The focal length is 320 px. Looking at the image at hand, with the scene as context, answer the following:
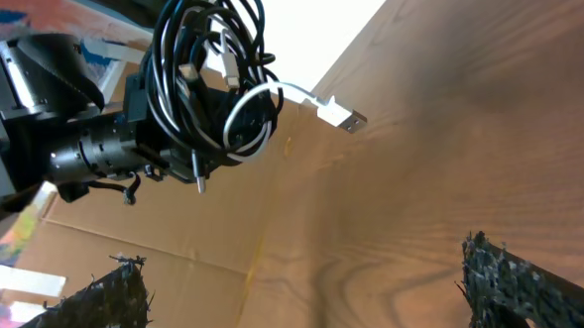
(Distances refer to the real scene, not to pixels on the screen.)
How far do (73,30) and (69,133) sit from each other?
940mm

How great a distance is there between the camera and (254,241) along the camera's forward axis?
1010 mm

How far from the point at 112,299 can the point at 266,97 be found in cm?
19.5

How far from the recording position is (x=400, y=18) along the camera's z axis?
1.830 feet

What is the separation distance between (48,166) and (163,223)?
718mm

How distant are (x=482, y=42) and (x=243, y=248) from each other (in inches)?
33.31

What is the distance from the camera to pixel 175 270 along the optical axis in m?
0.930

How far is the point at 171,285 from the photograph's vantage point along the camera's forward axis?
91.9cm

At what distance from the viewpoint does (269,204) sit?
41.17 inches

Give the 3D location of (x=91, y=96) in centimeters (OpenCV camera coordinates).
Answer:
(-17.3, -5.8, 27.6)

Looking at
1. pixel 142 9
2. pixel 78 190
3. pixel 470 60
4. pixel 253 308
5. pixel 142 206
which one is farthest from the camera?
pixel 142 9

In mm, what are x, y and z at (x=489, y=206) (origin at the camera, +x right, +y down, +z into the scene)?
(159, 34, 258)

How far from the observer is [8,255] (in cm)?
82.1

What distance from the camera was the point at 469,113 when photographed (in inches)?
12.41

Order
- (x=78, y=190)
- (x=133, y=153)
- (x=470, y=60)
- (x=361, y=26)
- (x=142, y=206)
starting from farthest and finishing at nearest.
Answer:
(x=142, y=206)
(x=361, y=26)
(x=470, y=60)
(x=78, y=190)
(x=133, y=153)

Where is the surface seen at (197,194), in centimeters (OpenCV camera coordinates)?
(-28.7, 9.4, 98.5)

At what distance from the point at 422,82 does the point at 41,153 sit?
420 mm

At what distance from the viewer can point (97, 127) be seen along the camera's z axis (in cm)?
26.3

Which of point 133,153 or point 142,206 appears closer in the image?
point 133,153

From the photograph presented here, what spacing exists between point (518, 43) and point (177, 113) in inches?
11.84

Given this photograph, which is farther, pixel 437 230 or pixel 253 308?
pixel 253 308

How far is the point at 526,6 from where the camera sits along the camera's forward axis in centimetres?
28.9
